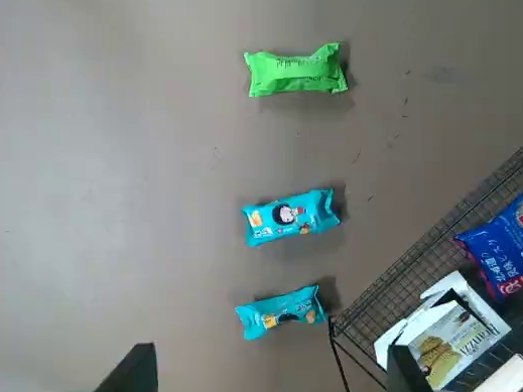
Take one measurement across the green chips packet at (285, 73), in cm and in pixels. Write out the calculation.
Physical size ≈ 12.0 cm
Opposite edges: (250, 78), (343, 66)
Size in pixels = √((343 − 250)² + (78 − 66)²) = 94 px
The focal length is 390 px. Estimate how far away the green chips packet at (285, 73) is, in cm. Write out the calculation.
Distance = focal length × physical size / size in pixels = 390 × 12.0 / 94 = 49.8 cm
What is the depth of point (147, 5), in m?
0.511
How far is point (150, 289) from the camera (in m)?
0.578
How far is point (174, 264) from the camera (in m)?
0.569
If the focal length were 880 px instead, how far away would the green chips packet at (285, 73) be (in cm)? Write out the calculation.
Distance = focal length × physical size / size in pixels = 880 × 12.0 / 94 = 112.3 cm
